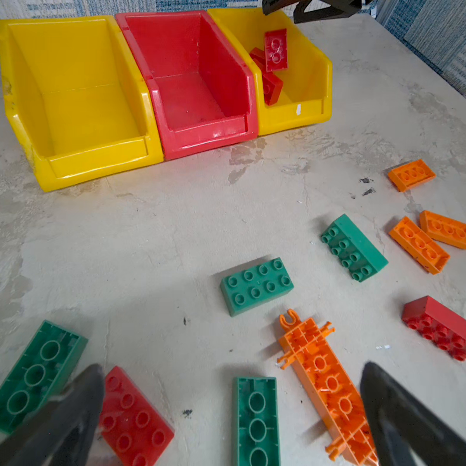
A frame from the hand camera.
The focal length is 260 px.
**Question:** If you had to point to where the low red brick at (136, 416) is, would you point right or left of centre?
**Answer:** Left.

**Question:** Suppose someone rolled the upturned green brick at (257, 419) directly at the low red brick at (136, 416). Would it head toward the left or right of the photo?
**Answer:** Left.

